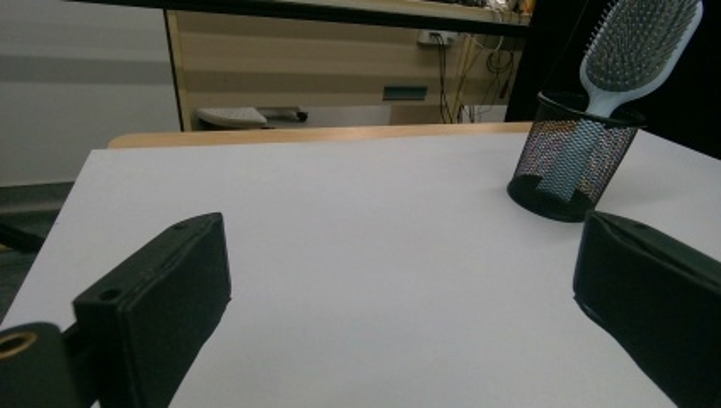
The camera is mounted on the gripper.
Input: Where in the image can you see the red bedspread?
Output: no red bedspread in this image
